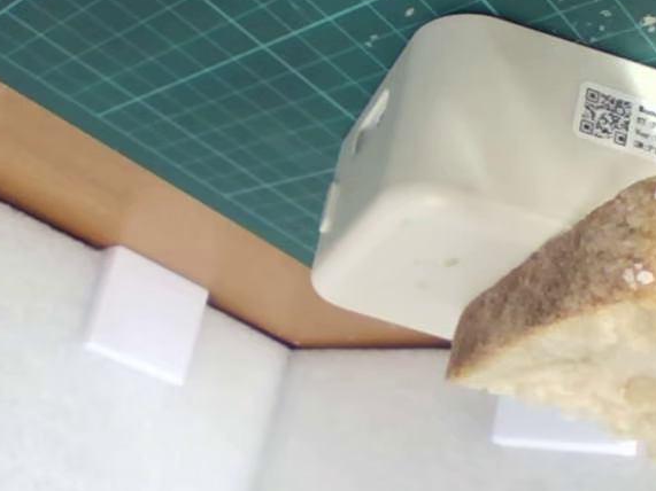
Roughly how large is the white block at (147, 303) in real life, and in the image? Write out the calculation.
Actual size ≈ 6.9 cm
Edges: (130, 365), (159, 265)
Size in the image = √((159 − 130)² + (365 − 265)²) = 104 px
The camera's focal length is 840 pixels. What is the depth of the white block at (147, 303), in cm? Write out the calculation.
Distance from the camera = focal length × actual size ÷ size in the image = 840 × 6.9 ÷ 104 = 55.7 cm
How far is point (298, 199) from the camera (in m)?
0.402
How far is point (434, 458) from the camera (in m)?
0.530
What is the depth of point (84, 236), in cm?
53.7
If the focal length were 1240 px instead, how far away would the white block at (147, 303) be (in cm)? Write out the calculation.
Distance from the camera = focal length × actual size ÷ size in the image = 1240 × 6.9 ÷ 104 = 82.3 cm
